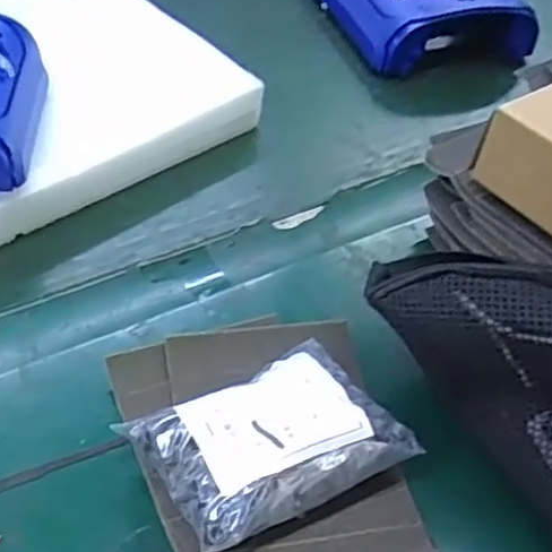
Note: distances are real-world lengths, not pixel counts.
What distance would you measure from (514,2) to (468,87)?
0.093 metres

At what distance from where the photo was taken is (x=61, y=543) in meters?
0.365

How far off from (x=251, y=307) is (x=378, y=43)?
34.5 centimetres

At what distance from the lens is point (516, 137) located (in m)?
0.481

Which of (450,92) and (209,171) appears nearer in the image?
(209,171)

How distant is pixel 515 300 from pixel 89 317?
266 millimetres

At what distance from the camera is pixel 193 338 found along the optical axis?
45.6 cm

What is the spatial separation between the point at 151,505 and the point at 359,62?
52.6cm

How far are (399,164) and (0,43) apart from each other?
0.338 m

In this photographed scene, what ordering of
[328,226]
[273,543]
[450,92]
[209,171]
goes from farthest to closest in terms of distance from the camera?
1. [450,92]
2. [209,171]
3. [328,226]
4. [273,543]

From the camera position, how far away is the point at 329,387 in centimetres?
39.9

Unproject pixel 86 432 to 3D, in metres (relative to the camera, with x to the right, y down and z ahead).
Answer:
(-0.114, 0.094, 0.419)

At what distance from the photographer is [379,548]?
381 millimetres

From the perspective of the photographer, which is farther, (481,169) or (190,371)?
(481,169)

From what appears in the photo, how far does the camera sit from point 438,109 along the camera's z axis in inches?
27.79

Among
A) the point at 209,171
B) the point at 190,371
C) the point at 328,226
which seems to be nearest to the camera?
the point at 190,371

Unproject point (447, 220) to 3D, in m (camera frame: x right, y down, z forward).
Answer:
(0.123, -0.038, 0.557)

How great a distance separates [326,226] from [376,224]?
3.7 centimetres

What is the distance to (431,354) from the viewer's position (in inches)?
16.65

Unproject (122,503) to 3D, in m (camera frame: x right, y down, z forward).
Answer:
(-0.085, 0.127, 0.386)

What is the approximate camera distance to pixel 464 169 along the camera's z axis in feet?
1.762

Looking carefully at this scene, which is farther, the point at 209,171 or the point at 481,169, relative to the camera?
the point at 209,171

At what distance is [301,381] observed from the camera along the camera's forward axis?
15.74 inches
